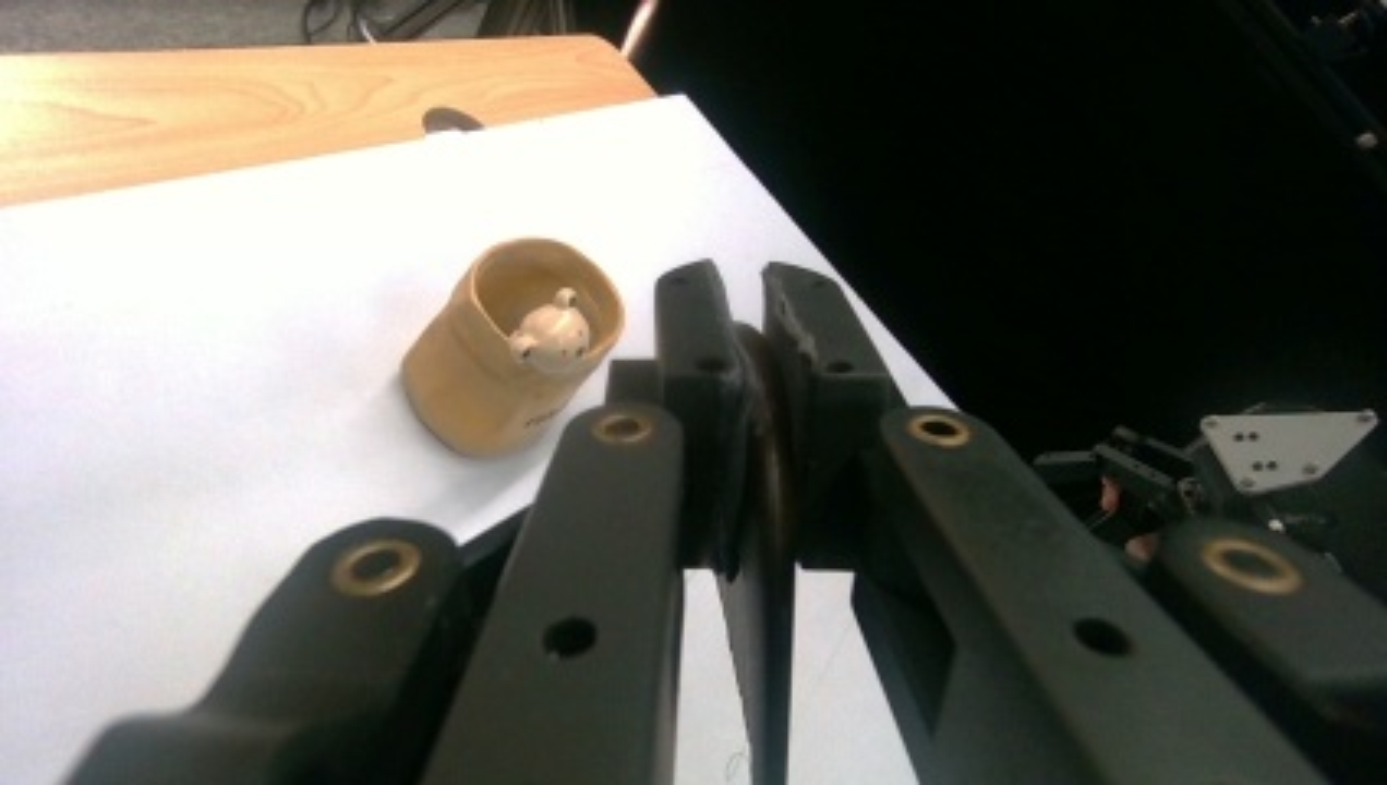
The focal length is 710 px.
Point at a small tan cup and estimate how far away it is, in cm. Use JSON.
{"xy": [492, 367], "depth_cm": 29.3}
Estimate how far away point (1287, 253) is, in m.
1.003
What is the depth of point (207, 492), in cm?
26.6
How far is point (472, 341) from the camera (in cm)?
29.2
